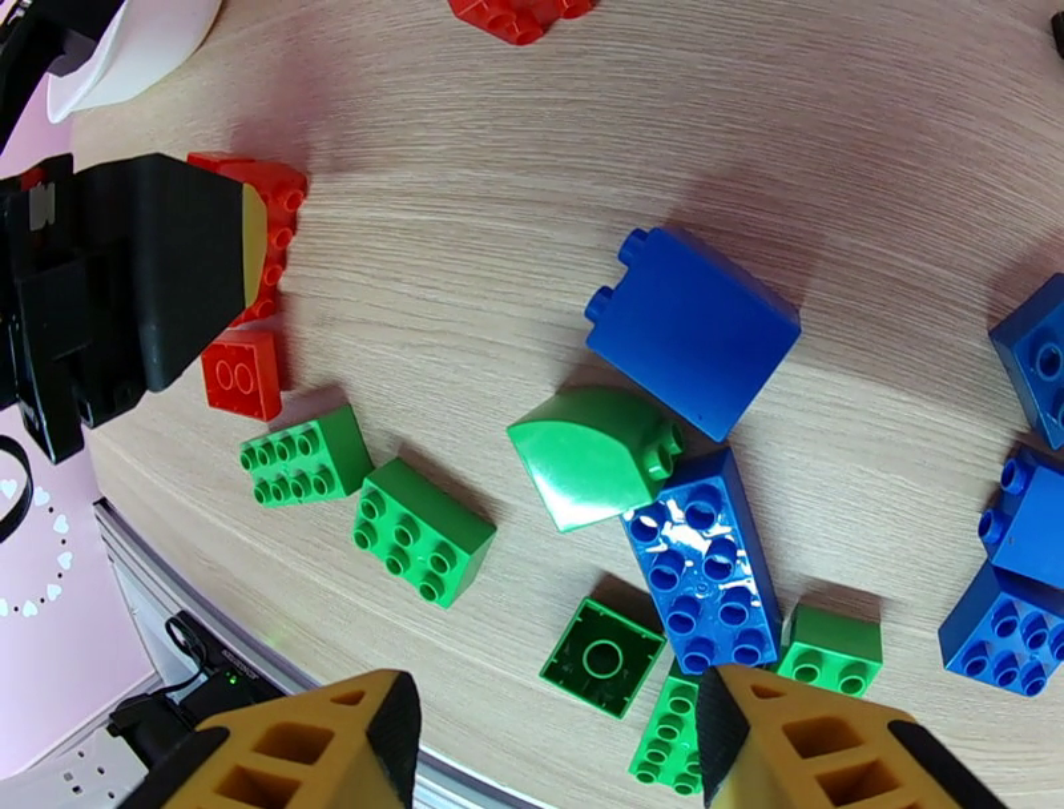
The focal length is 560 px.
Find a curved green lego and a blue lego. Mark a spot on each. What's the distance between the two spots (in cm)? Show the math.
Curved green lego: at (596, 447), depth ≈ 13.4 cm
Blue lego: at (689, 323), depth ≈ 11.5 cm
Difference across the image ≈ 3.3 cm
Depth difference = 13.4 - 11.5 = 1.9 cm
Distance = √(difference across the image² + depth difference²) = √(3.3² + 1.9²) = 3.8 cm
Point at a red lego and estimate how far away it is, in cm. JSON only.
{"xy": [241, 381], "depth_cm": 20.5}
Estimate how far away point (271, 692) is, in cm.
34.8
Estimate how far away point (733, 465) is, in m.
0.150
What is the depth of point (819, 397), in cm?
13.7
